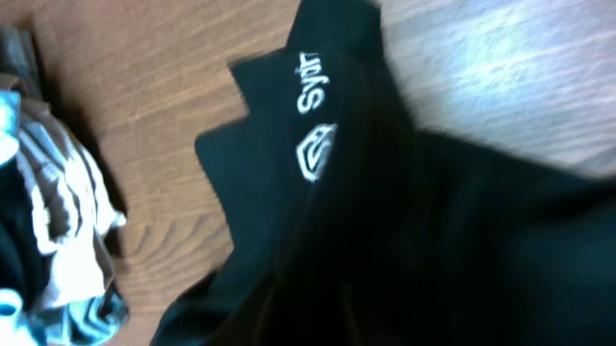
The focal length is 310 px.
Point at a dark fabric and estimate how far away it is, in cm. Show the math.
Pixel: (24, 277)
Edges: (24, 187), (24, 308)
Size in pixels = 308 - 187 = 121 px
Real size ~ 9.2 cm
Distance = focal length * real size / size in pixels = 310 * 9.2 / 121 = 23.6 cm
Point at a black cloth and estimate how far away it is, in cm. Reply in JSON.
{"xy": [441, 245], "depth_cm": 18.2}
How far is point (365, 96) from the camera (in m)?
0.154
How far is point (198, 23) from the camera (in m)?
0.221
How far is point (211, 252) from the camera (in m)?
0.254
